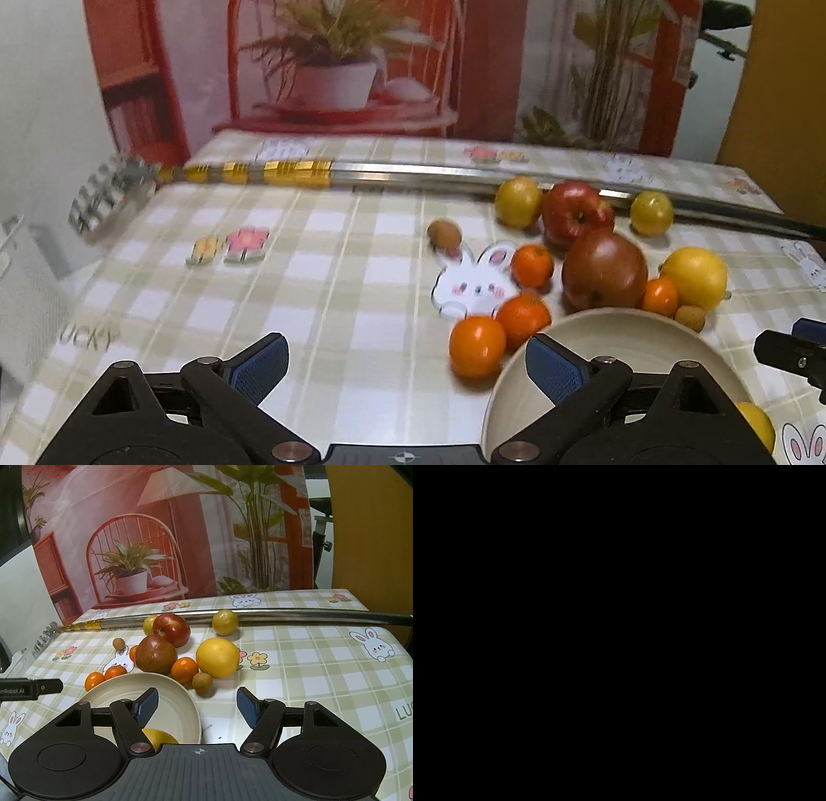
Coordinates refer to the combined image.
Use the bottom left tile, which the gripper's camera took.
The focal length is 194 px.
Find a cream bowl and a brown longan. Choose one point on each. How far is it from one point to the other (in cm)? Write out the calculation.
Cream bowl: at (181, 713), depth ≈ 23.8 cm
Brown longan: at (201, 682), depth ≈ 25.5 cm
Difference in the image plane ≈ 4.6 cm
Depth difference = 25.5 − 23.8 = 1.7 cm
Total distance = √(difference in the image plane² + depth difference²) = √(4.6² + 1.7²) = 4.9 cm
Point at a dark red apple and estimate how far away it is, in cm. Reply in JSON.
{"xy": [156, 654], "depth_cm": 27.7}
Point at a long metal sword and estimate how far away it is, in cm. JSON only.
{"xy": [284, 615], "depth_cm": 35.6}
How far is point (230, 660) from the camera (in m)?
0.257
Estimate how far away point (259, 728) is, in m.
0.070
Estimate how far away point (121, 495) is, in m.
0.522
